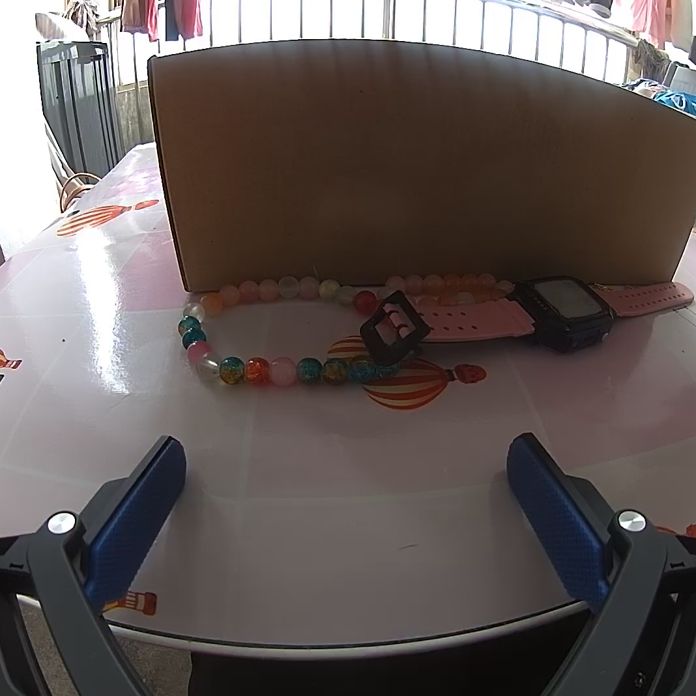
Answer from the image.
Let me know the depth of the brown cardboard box at <350, 160>. No need to be exact. Answer in a sentence. Along the camera's viewing axis, the brown cardboard box at <350, 160> is 17 centimetres out.
Before I do anything, I need to know how wide the black buckle at <393, 352> is. No need to be exact. Answer in a sentence. The black buckle at <393, 352> has a width of 3 centimetres.
Quick check: how far is the black buckle at <393, 352> from the brown cardboard box at <350, 160>? No need to be exact. Answer in a sentence. The distance from the black buckle at <393, 352> to the brown cardboard box at <350, 160> is 9 centimetres.
